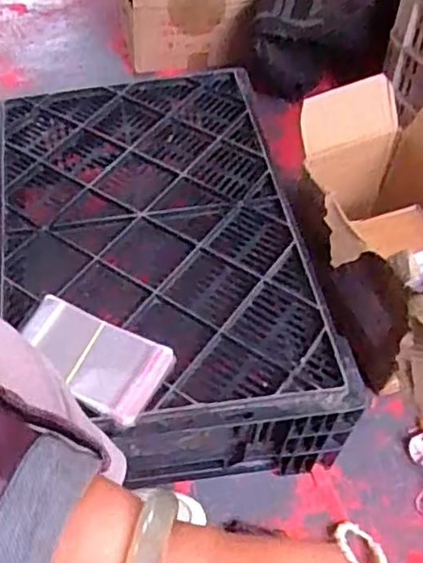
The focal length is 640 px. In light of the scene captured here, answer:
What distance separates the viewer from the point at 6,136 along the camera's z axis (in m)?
0.909

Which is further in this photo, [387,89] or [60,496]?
[387,89]

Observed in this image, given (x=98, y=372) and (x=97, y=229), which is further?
(x=97, y=229)

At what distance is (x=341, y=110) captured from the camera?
0.864 meters

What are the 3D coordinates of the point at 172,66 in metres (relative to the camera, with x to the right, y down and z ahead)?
(-0.082, -0.426, 1.279)

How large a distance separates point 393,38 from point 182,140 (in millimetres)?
385

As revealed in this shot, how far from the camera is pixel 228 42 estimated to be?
1231mm

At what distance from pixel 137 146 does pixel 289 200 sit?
0.233 metres

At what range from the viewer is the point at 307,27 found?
44.81 inches

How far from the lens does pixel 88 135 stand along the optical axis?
3.067 feet

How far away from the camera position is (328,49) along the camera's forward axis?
3.753ft

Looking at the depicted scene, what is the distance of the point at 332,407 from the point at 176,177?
1.241 feet

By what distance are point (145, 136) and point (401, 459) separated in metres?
0.557

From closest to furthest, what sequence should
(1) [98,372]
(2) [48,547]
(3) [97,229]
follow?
1. (2) [48,547]
2. (1) [98,372]
3. (3) [97,229]

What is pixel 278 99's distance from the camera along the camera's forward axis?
1.189 metres

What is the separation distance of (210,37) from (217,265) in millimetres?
627

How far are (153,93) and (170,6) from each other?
12.32 inches

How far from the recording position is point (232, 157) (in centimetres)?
89.6

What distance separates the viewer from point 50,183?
879mm

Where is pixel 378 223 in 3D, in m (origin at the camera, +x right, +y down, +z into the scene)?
(0.221, -0.077, 0.901)

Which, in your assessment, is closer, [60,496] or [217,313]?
[60,496]

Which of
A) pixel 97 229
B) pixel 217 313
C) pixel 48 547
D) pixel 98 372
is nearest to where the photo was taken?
pixel 48 547

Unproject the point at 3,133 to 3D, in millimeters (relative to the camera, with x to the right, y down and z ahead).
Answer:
(-301, -214, 898)
